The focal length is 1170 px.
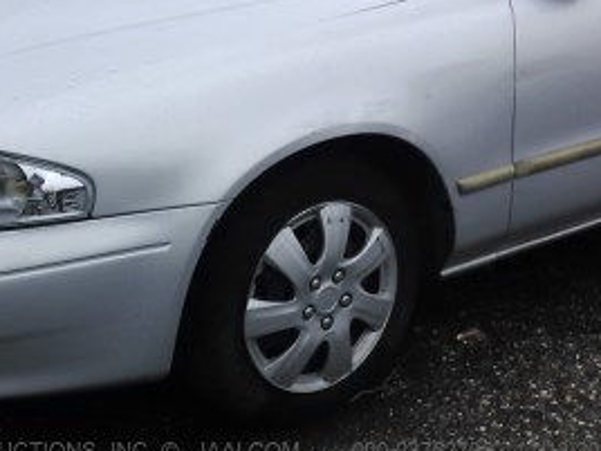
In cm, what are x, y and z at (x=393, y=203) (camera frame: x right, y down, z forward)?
(23, -6, 290)

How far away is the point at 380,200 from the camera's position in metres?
2.86

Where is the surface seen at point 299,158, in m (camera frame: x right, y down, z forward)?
(0.00, -0.16, 2.69)

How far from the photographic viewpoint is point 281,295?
275cm

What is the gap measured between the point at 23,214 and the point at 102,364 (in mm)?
368

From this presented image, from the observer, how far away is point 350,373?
2.96 metres

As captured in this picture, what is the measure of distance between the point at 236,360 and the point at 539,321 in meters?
1.25

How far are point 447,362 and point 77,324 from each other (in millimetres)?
1268

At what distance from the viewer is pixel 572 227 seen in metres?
3.42

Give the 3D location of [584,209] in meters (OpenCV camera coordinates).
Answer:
(0.83, -0.05, 3.39)

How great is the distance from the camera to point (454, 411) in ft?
10.0

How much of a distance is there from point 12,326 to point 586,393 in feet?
5.18

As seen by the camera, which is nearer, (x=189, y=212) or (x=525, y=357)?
(x=189, y=212)

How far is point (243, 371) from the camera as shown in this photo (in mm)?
2723

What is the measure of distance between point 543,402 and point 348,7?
1.16 metres

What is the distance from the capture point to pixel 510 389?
10.4 ft

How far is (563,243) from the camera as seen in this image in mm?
4217

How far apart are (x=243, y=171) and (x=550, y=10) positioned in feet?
3.62

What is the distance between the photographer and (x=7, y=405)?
304cm

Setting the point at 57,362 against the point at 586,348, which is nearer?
the point at 57,362
